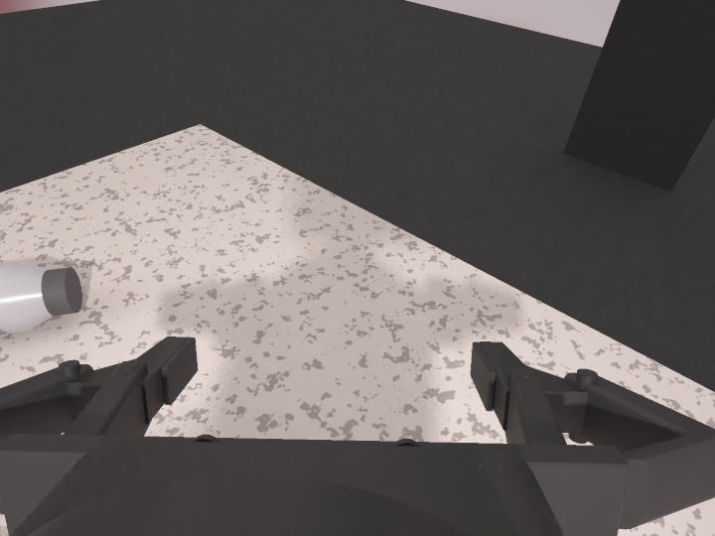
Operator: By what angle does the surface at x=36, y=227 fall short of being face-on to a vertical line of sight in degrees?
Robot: 0 deg.
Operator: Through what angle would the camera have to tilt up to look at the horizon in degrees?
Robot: 41 deg.
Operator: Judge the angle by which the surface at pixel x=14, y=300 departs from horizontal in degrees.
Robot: 58 deg.
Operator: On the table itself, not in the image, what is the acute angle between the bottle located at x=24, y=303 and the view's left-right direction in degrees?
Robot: 15 deg.
